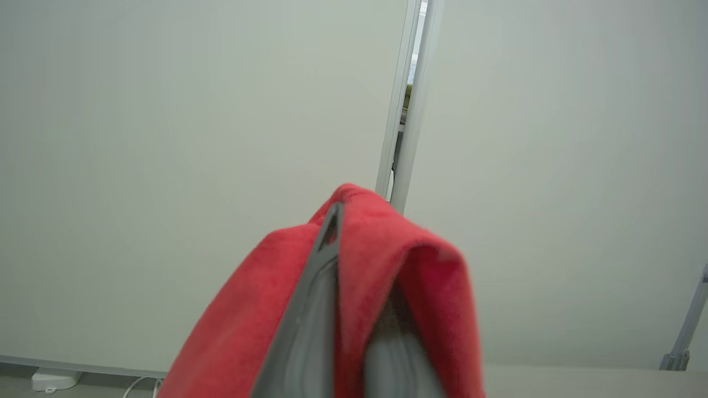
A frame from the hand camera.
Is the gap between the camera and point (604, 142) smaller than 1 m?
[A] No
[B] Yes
[B] Yes
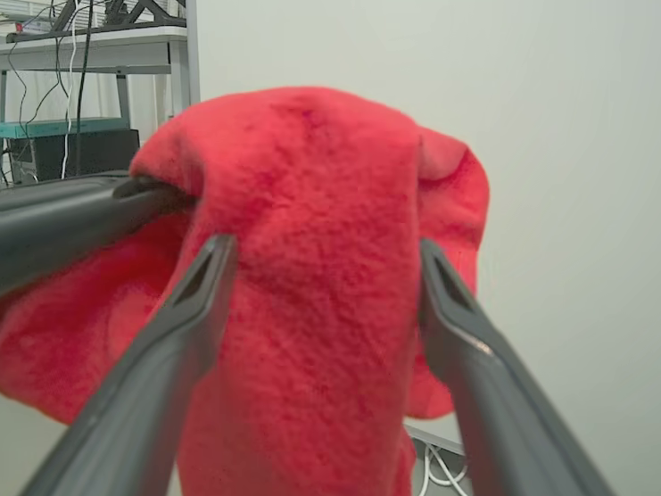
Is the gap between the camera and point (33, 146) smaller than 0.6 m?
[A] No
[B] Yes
[A] No
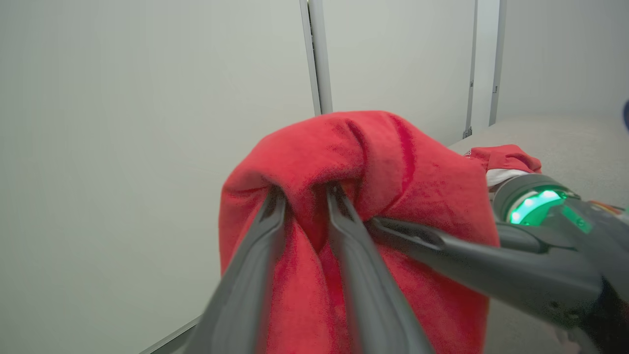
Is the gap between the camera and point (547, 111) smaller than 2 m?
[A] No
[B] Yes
[B] Yes
